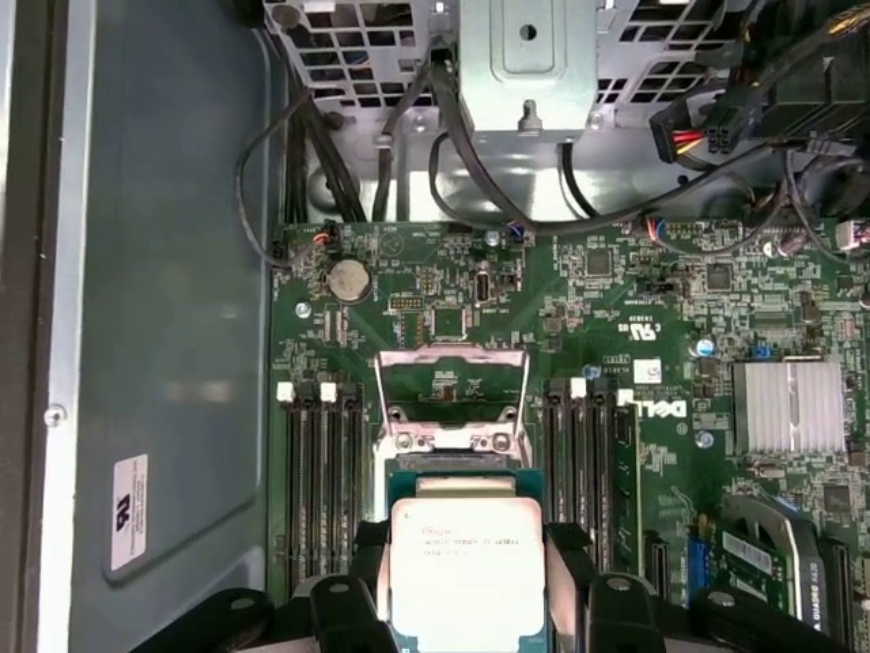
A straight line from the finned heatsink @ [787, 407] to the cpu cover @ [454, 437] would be 154 mm long.
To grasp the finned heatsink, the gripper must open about 46 mm.
